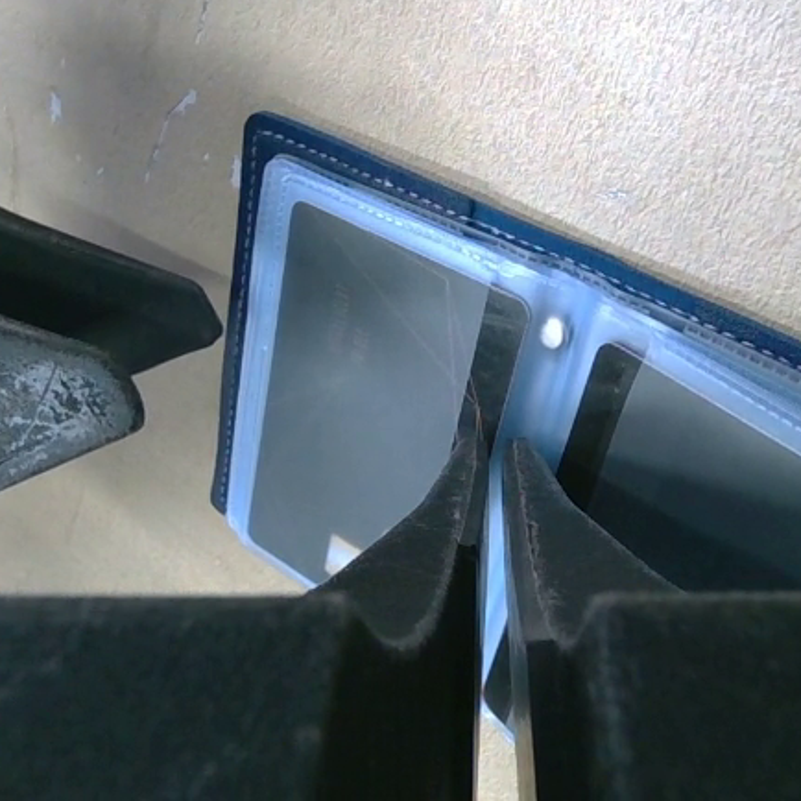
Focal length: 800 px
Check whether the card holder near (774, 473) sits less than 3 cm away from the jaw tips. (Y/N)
N.

